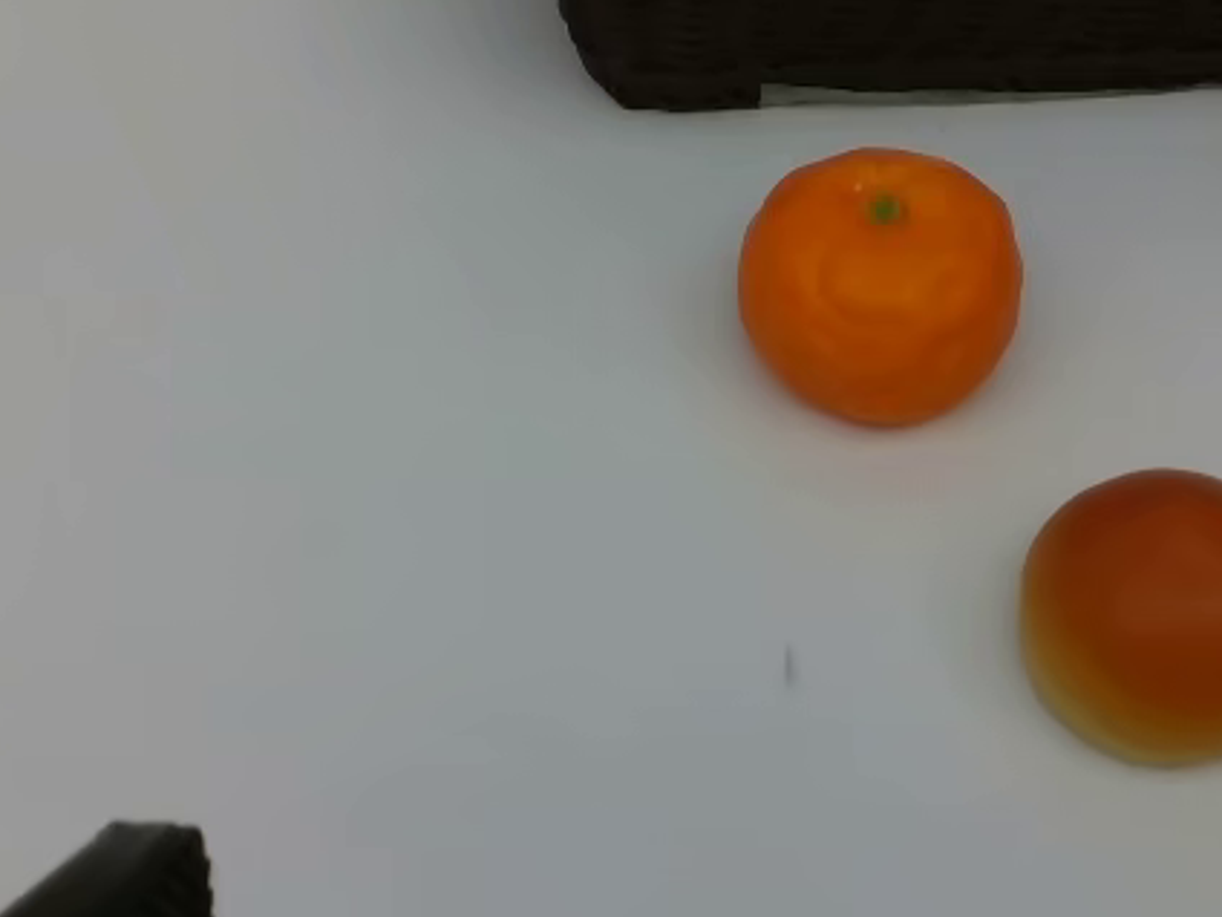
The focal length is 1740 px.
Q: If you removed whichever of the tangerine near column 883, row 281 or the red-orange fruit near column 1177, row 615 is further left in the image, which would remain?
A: the red-orange fruit
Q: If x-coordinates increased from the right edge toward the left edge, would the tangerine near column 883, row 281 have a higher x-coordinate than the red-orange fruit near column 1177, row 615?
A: yes
